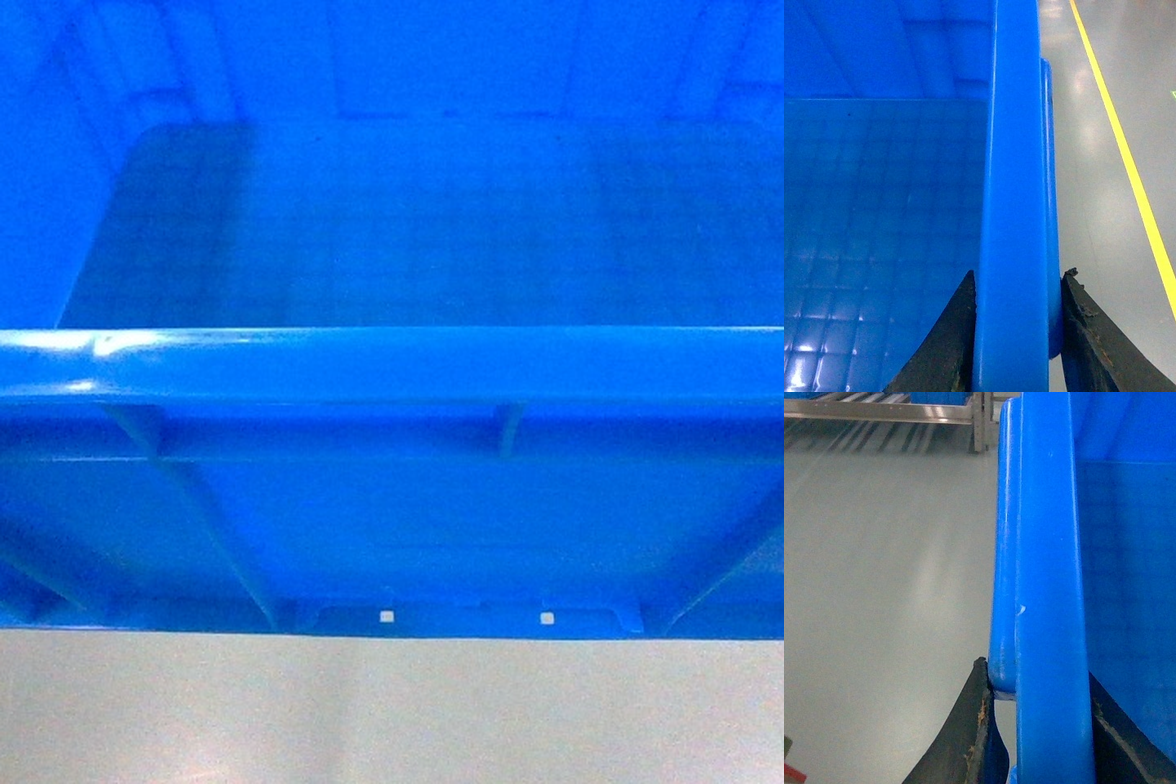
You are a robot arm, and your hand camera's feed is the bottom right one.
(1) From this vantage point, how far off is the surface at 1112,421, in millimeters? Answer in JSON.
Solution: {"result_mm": 226}
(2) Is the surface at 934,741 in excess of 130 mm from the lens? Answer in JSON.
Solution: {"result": false}
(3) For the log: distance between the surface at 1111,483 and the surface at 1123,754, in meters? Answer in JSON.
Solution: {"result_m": 0.25}
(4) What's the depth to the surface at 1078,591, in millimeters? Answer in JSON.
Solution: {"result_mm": 72}
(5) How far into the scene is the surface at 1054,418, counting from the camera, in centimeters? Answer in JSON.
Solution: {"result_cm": 9}
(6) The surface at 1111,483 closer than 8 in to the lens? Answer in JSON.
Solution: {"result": false}
